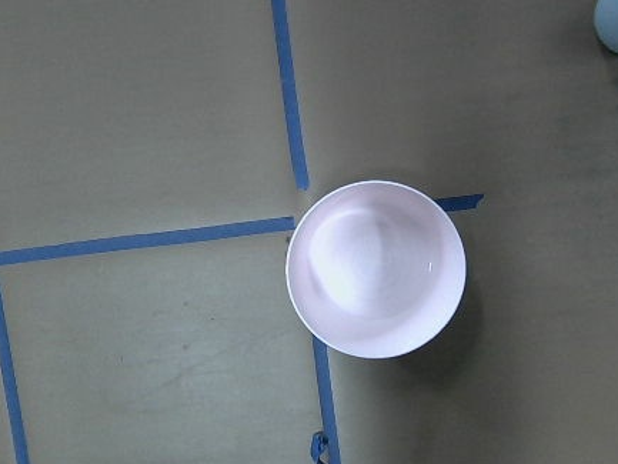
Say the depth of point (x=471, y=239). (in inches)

It's about 18.7 in away.

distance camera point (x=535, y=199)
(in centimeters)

It's about 47.0 cm away.

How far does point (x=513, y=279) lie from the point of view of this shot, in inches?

18.7 in, roughly.

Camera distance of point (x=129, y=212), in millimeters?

Depth: 488 mm.

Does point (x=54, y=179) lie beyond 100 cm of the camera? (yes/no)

No

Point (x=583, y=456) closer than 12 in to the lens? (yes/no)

No

